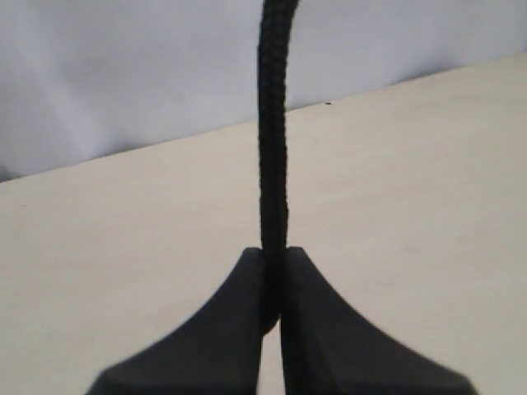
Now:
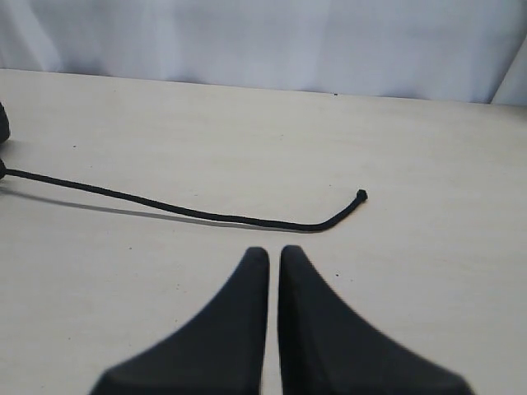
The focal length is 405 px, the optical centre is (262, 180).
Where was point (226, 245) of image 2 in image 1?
out of view
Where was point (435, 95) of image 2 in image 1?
[468, 56]
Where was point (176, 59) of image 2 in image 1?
[94, 130]
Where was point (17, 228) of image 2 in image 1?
out of view
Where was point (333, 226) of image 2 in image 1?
out of view
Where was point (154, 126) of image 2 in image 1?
[79, 262]
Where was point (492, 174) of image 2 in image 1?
out of view
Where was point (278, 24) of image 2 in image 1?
[211, 39]
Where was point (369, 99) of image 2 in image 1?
[375, 95]
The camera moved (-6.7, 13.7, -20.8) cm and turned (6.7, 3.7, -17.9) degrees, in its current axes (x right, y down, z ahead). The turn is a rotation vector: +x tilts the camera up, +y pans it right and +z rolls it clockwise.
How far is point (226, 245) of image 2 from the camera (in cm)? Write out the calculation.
In image 1: out of view, so can't triangulate
Estimated depth ≈ 39.1 cm
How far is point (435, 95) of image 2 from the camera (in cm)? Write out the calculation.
In image 1: (468, 56)
Lens distortion: small
Corrected for the turn = (468, 56) rotated by (-6.7, -3.7, 17.9) degrees = (452, 170)
Parallax in y = 170 - 95 = 75 px
Pixels from centre = 170 - 180 = -10 px
Depth = (focal length * move down - pixels from centre * move ahead) / parallax = (405 * 13.7 - (-10) * (-20.8)) / 75 = (5548.5 - 208) / 75 = 5340.5 / 75 = 71.2 cm
